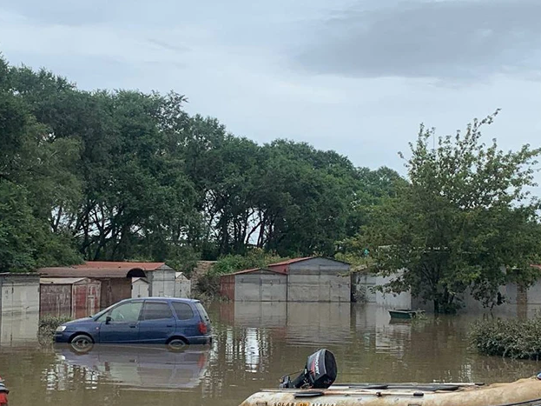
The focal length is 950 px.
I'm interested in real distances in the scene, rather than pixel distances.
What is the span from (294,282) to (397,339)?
36.2 metres

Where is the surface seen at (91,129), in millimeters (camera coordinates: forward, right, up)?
(67600, -12828, 5295)

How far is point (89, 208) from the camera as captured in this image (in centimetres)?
7071

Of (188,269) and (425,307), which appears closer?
(425,307)

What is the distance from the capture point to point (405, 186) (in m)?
49.0

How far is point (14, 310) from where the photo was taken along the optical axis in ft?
132

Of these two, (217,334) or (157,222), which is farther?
(157,222)

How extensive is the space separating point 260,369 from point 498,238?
94.2 feet

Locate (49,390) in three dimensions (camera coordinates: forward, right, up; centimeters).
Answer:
(1617, -381, -324)

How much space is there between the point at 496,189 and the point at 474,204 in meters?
1.28

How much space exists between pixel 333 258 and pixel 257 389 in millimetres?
50870

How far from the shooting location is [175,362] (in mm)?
20823

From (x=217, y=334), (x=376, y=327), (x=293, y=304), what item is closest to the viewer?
(x=217, y=334)

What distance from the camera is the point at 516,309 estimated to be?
2124 inches

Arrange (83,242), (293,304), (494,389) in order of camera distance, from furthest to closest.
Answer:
(83,242) > (293,304) > (494,389)

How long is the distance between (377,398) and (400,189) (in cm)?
3706

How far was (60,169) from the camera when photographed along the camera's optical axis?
5985 cm

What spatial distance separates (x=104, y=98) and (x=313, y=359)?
64.2 metres

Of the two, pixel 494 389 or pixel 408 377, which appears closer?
pixel 494 389

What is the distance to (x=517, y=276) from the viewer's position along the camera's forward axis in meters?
47.6

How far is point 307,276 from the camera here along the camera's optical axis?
6660 cm

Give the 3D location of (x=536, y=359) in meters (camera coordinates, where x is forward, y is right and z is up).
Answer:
(22.66, 6.31, -3.72)

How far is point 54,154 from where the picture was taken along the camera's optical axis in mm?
60481
